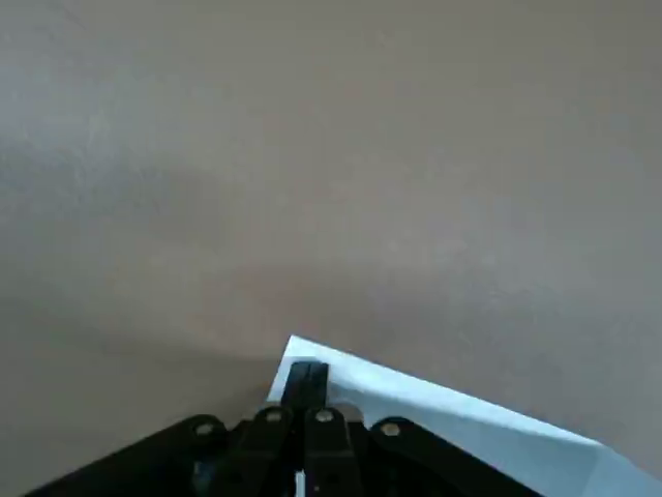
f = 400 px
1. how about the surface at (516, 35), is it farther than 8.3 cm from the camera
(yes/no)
yes
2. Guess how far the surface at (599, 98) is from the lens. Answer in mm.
Its depth is about 172 mm.
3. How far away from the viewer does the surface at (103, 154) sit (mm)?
Roughly 146 mm.
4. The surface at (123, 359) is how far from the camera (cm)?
The surface at (123, 359) sits about 15.1 cm away.
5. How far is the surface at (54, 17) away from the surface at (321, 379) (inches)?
The distance is about 6.2 in.
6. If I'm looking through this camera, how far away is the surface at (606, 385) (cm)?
Somewhere near 18.0 cm.
